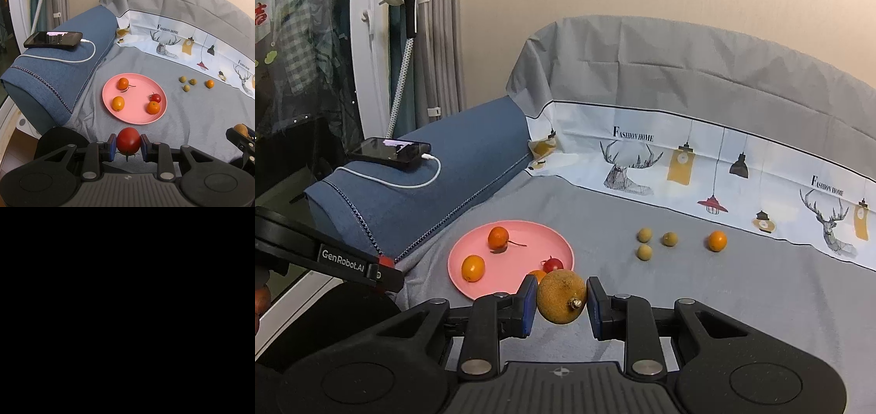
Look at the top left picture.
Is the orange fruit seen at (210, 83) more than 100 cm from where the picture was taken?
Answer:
Nope
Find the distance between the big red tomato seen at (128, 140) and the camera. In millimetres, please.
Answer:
I'd say 129 mm.
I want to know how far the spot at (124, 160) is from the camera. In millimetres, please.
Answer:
Roughly 301 mm from the viewpoint.
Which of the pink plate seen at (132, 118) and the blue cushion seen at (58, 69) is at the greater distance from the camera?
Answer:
The pink plate is more distant.
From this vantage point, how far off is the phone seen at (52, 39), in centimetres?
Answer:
26.8 cm or so.
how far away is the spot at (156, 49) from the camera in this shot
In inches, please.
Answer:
Around 24.6 in.
